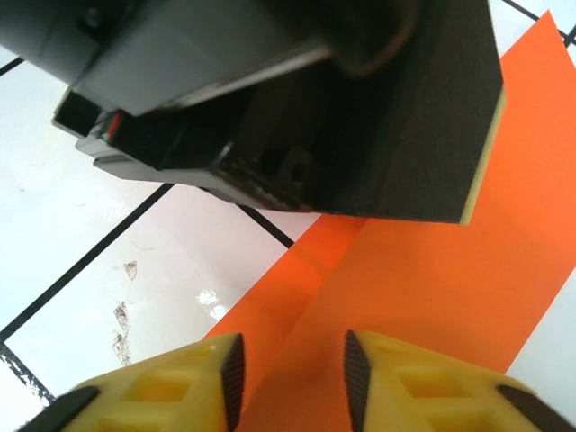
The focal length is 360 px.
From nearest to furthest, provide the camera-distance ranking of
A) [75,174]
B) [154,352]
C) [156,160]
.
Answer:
1. [156,160]
2. [154,352]
3. [75,174]

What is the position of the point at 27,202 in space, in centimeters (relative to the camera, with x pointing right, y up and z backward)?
(-10.8, 0.7, -14.7)

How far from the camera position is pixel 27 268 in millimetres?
138

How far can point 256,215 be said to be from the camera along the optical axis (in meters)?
0.153

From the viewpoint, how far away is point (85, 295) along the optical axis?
0.447 feet

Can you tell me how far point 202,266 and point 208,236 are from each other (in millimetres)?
13

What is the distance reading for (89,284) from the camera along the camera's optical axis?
138 millimetres

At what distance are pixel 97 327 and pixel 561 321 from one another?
7.37 inches

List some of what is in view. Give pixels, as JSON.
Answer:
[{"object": "orange sheet", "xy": [432, 297]}]

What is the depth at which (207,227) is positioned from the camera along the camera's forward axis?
149 millimetres

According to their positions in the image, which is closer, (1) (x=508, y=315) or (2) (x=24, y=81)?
(1) (x=508, y=315)

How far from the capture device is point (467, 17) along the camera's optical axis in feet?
0.210

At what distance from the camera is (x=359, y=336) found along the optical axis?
84mm

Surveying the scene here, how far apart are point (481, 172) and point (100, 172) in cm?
14.6

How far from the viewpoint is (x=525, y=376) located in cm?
14.0

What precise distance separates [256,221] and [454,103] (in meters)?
0.099

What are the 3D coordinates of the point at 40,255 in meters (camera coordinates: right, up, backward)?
(-0.098, -0.014, -0.140)

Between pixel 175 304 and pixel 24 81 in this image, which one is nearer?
pixel 175 304
